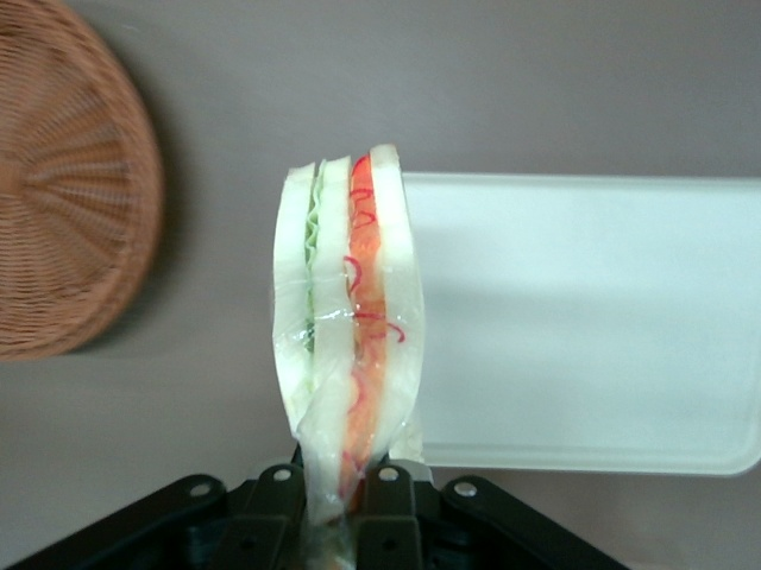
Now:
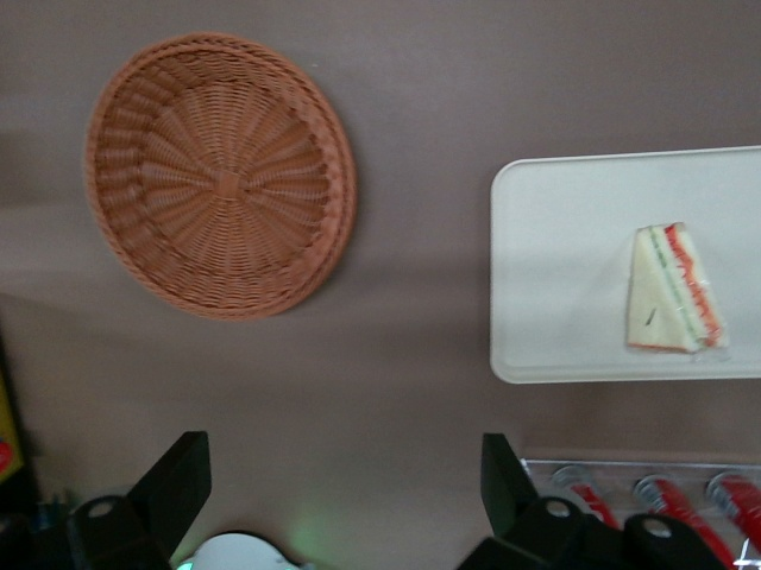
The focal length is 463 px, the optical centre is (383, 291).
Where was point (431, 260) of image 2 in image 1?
hidden
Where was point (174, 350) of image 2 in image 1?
out of view
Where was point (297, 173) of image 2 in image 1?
[100, 169]
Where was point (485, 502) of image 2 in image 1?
on the gripper
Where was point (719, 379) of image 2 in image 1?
[642, 470]
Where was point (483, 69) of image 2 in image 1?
[350, 53]
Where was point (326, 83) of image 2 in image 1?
[145, 53]
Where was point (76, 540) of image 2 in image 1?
on the gripper
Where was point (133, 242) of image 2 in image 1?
out of view
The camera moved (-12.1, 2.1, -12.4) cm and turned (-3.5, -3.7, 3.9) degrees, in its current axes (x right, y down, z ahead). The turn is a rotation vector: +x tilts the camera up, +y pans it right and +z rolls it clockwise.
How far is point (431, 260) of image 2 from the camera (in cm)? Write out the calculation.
Match in image 1: hidden, so can't triangulate
Estimated depth ≈ 54.0 cm
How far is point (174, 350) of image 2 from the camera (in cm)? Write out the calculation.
Match in image 1: out of view, so can't triangulate
Estimated depth ≈ 60.0 cm
